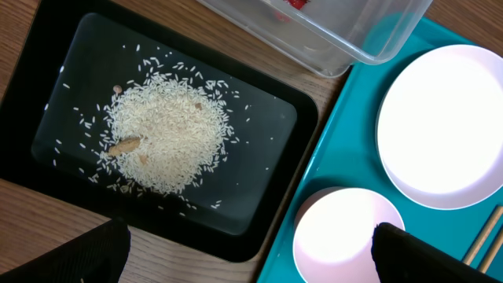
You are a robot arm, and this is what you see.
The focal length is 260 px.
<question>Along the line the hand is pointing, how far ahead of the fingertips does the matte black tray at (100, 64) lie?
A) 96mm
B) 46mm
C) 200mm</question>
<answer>C) 200mm</answer>
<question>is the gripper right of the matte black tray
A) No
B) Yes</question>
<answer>B) Yes</answer>
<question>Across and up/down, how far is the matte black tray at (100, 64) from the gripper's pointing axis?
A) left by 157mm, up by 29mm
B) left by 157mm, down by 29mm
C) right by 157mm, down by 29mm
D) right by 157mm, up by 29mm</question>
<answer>A) left by 157mm, up by 29mm</answer>
